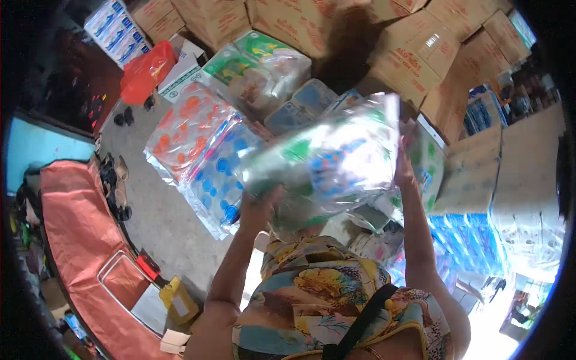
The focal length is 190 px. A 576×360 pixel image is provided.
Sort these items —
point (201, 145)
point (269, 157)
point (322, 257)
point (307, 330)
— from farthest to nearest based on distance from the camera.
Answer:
1. point (201, 145)
2. point (322, 257)
3. point (269, 157)
4. point (307, 330)

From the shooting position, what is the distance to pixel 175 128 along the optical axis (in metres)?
0.489

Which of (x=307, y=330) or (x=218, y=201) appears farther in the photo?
(x=218, y=201)

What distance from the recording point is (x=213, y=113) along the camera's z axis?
0.494 metres

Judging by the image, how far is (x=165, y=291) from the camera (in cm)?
103.9

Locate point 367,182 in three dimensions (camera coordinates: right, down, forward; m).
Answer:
(0.150, 0.007, 0.341)

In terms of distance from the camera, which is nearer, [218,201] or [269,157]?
[269,157]

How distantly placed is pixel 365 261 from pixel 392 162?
0.679 ft

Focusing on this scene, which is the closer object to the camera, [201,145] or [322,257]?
[322,257]

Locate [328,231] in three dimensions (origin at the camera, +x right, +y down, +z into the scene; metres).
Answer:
(0.266, 0.375, 1.246)

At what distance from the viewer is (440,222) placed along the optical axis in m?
0.448

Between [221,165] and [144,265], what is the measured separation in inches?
55.11

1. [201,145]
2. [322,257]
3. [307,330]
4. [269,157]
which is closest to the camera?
[307,330]

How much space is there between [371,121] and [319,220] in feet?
0.712

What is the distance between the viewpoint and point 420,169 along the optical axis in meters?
0.485

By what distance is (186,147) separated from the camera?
495mm

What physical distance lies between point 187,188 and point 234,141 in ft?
0.771

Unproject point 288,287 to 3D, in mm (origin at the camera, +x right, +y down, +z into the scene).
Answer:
(-3, 155, 228)

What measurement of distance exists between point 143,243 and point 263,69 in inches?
66.09

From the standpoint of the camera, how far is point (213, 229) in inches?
19.41

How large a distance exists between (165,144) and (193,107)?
148 mm

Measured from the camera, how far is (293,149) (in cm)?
26.5

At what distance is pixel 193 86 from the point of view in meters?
0.496
